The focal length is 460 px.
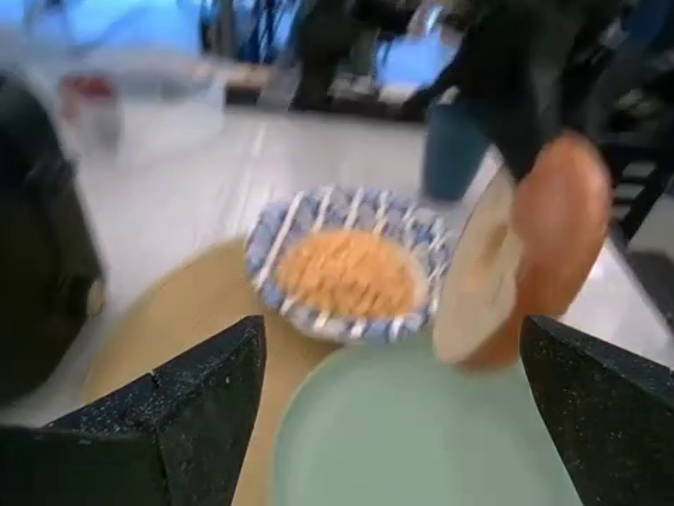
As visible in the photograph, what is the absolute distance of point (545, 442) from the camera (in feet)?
0.98

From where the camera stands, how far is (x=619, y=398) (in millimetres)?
71

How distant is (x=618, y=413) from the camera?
72 millimetres

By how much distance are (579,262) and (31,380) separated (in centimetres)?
32.0

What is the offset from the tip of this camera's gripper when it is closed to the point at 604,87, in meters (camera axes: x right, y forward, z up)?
(0.107, 0.091, 0.095)

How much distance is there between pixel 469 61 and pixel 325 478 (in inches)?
9.47

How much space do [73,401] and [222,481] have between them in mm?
286

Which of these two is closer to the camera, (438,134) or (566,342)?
(566,342)

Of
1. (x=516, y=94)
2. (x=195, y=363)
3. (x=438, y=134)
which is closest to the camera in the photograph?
(x=195, y=363)

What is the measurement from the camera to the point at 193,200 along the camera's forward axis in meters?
0.51

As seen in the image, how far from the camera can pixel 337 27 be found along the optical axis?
0.61 m

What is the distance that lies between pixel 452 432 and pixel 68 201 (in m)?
0.30

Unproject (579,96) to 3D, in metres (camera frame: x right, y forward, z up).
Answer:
(0.109, 0.201, 0.071)

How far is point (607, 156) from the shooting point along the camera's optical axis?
732mm

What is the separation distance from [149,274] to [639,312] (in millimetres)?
463

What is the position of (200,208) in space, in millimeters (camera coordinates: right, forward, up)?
(-148, 498, 48)

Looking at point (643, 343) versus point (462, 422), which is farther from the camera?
point (643, 343)

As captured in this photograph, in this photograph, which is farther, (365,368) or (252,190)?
(252,190)

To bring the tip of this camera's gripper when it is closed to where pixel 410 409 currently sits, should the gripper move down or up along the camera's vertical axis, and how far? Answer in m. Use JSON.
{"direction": "down", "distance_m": 0.088}

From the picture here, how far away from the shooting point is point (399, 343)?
1.079 ft

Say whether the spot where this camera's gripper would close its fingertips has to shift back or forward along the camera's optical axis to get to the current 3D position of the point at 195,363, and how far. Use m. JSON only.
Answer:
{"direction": "back", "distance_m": 0.030}

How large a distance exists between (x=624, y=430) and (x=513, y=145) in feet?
0.49

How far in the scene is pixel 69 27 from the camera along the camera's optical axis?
3391mm

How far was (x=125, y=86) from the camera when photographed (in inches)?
25.35

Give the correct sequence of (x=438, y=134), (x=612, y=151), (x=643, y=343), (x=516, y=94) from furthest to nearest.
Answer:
(x=612, y=151) → (x=438, y=134) → (x=643, y=343) → (x=516, y=94)

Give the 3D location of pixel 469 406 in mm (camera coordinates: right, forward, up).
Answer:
(95, 319, -110)

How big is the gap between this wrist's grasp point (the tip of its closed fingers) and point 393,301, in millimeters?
270
